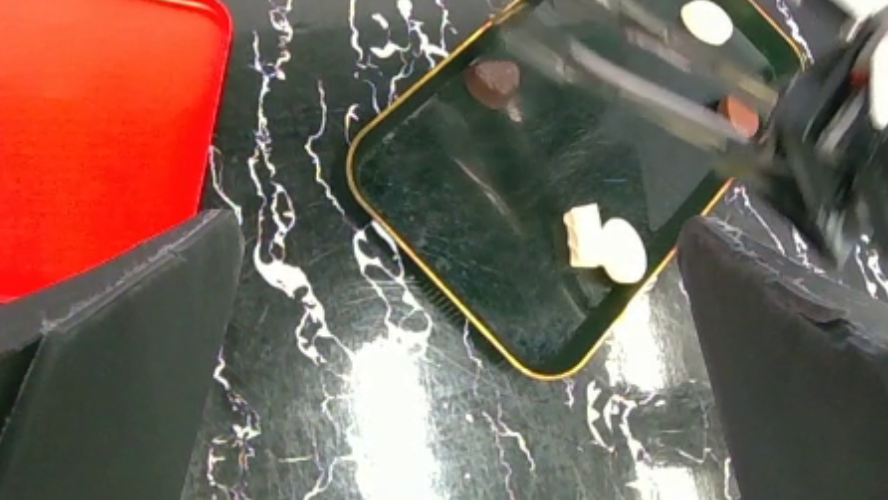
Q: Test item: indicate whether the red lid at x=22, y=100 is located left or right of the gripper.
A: left
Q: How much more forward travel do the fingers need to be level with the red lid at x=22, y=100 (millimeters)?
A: 197 mm
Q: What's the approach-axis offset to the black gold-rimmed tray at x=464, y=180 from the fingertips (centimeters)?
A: 20.2 cm
